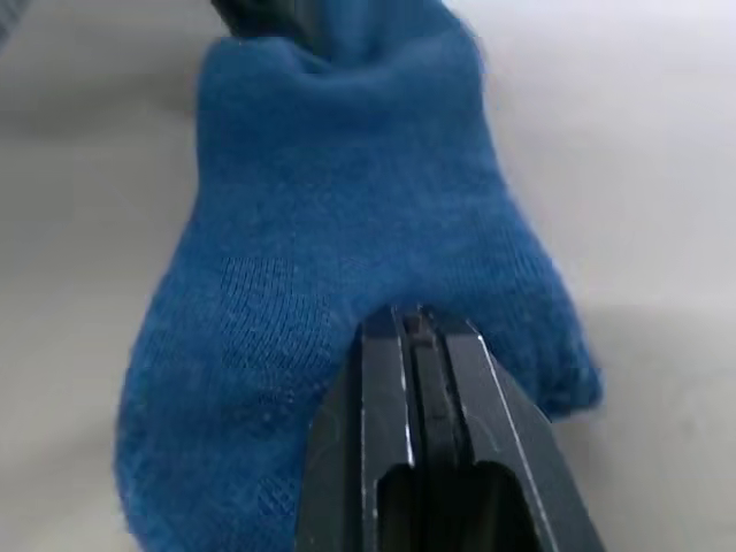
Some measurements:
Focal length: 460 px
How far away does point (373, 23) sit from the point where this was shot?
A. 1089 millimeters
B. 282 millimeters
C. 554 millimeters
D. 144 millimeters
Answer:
D.
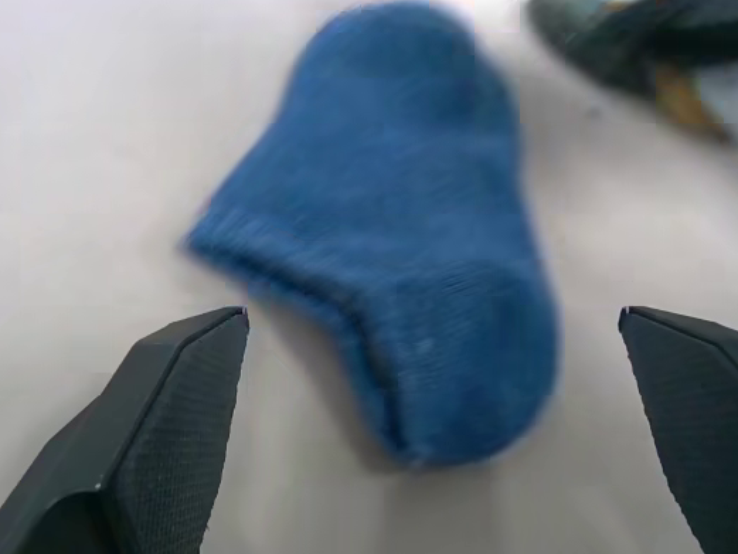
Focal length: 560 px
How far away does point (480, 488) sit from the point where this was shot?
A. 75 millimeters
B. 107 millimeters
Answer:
B.
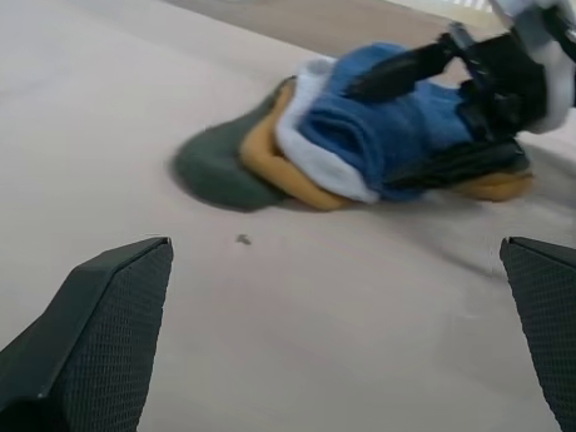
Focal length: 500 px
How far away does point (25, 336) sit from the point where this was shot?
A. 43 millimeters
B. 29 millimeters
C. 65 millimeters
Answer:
C.
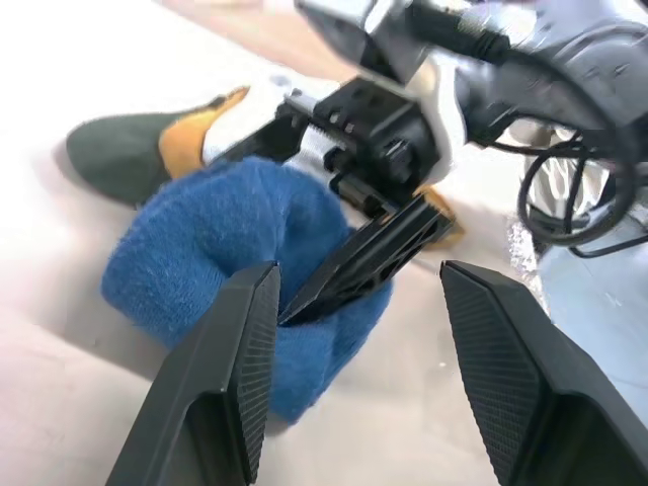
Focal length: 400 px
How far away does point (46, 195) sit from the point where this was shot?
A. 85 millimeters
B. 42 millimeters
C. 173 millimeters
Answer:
C.
